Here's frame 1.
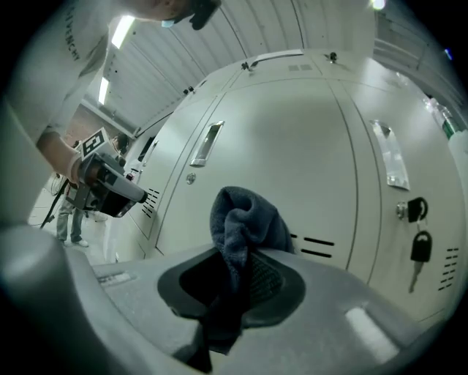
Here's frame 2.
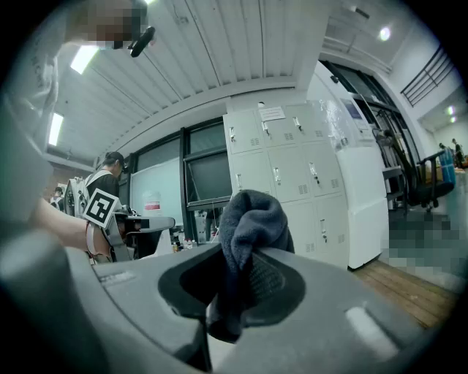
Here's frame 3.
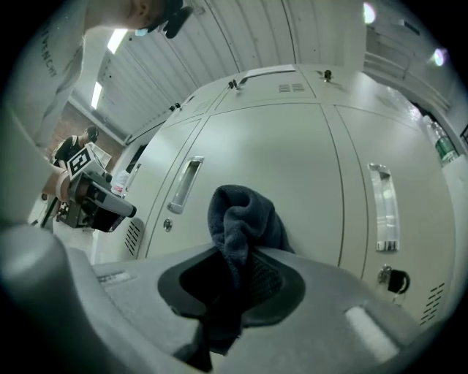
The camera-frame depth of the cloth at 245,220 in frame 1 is 8.7 centimeters.
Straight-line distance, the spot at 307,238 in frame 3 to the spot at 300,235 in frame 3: 0.9 centimeters.
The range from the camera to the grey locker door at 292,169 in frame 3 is 12.7 centimeters.
